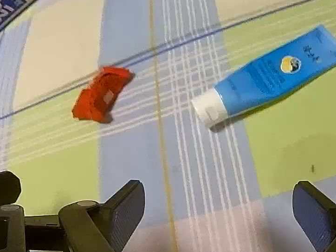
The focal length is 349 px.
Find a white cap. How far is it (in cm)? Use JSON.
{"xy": [209, 107], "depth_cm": 28.1}
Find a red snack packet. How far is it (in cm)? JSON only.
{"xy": [102, 93], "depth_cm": 34.1}
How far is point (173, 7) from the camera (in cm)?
38.4
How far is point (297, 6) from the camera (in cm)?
33.2
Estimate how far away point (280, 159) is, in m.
0.268
